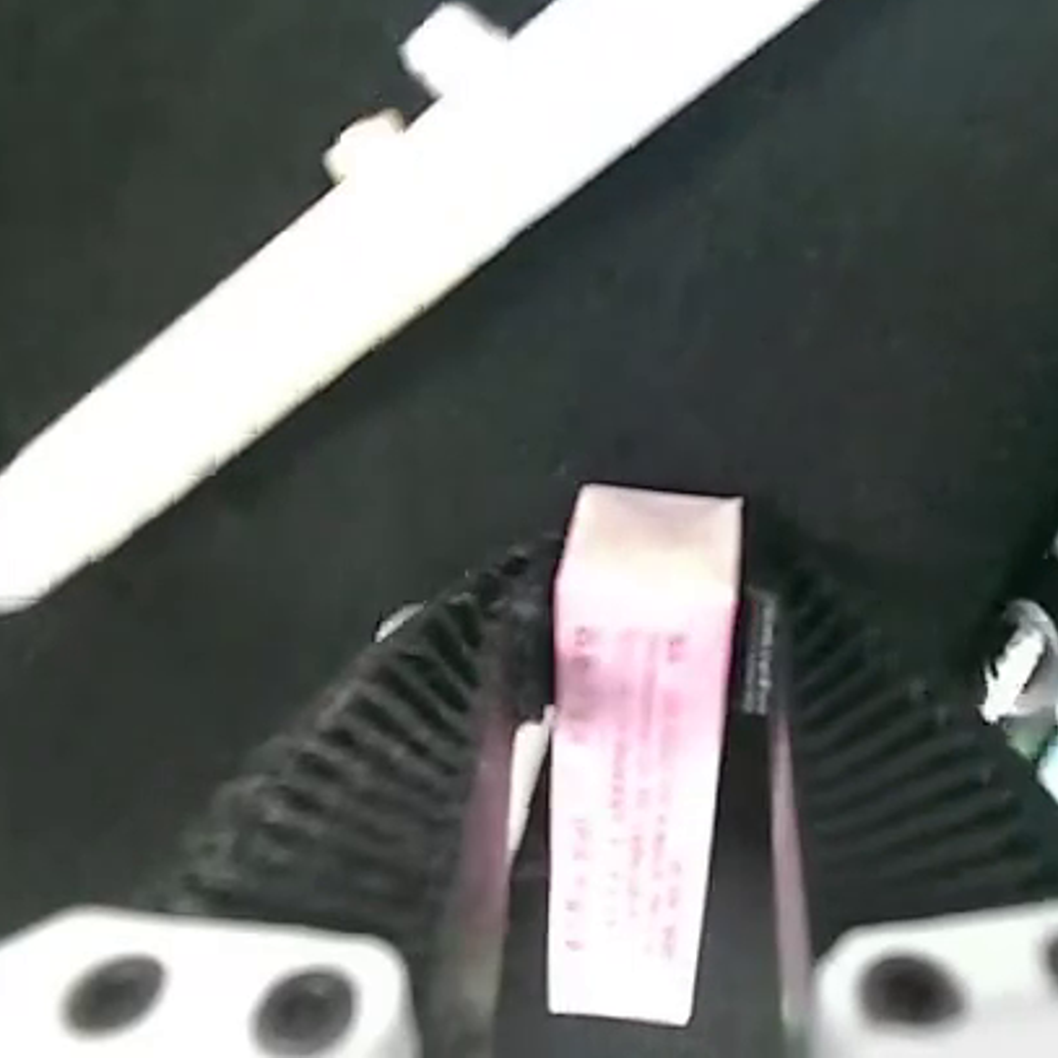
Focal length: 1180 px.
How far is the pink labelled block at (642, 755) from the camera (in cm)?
12.1
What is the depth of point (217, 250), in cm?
11.2
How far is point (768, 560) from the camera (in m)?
0.121
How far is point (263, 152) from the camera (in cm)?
10.7
